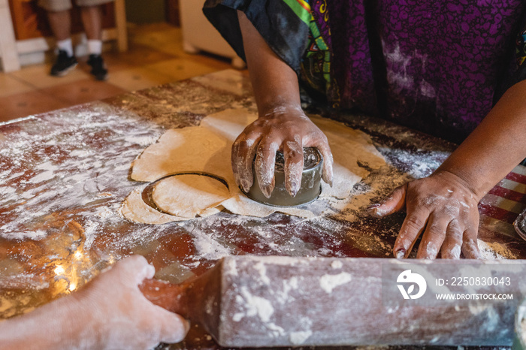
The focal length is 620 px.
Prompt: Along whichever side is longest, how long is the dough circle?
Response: 0.098m.

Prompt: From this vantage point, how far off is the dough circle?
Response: 0.780m.

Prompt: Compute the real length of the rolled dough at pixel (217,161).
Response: 0.346m.

